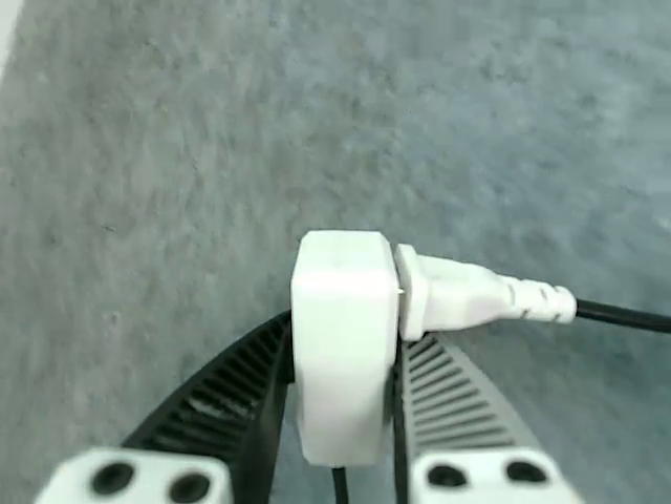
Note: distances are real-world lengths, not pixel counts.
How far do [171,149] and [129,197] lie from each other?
0.094 ft

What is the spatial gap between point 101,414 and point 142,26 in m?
0.164

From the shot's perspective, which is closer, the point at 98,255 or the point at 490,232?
the point at 490,232

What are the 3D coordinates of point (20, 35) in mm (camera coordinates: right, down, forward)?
(-153, -105, 229)

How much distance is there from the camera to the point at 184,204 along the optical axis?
0.188 m

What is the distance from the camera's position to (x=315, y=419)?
11.1 centimetres

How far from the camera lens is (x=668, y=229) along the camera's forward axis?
12.5cm

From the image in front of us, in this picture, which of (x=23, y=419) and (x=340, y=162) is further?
(x=23, y=419)

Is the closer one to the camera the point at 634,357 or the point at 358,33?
the point at 634,357

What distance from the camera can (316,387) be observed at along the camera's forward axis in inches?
4.24

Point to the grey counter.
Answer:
[158, 158]

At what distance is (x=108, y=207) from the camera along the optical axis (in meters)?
0.204

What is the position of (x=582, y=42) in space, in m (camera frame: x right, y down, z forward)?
(0.070, -0.059, 0.134)

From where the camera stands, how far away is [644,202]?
0.127 m

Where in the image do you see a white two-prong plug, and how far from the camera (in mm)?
[451,297], 103 mm

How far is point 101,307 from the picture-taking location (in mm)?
204

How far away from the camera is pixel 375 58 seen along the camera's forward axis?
0.158 metres

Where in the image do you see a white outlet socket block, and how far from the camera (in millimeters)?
(338, 348), 103 millimeters

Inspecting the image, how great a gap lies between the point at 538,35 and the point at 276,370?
0.392ft
